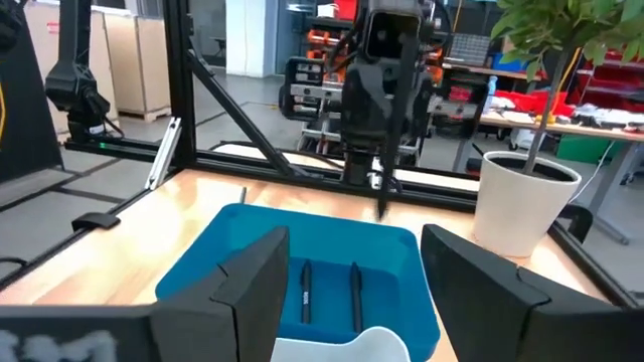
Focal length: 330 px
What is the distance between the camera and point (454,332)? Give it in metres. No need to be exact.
The depth is 0.08 metres.
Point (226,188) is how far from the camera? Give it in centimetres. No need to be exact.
I'd say 62 centimetres.
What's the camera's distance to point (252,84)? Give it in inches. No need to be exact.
Roughly 212 inches.
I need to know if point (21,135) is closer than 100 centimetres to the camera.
No.
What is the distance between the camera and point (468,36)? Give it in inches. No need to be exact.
Roughly 134 inches from the viewpoint.
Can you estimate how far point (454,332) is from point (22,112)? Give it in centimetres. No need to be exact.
Close to 299 centimetres.
